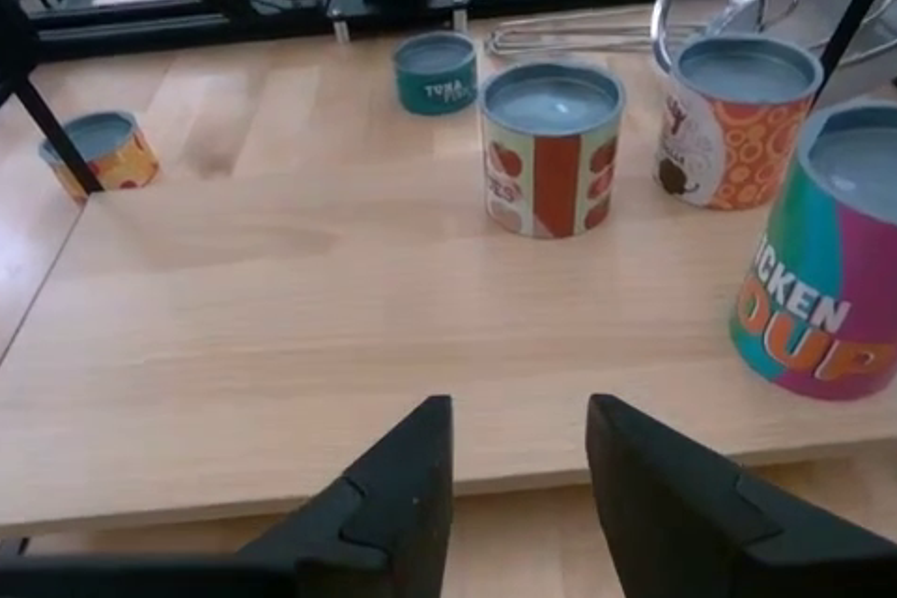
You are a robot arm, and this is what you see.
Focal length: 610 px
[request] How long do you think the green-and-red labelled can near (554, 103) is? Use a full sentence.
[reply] Measured along its longest side, the green-and-red labelled can near (554, 103) is about 8.4cm.
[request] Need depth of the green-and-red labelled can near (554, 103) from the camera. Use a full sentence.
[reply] From the lens, the green-and-red labelled can near (554, 103) is about 28.2cm away.
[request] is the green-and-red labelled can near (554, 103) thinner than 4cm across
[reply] no
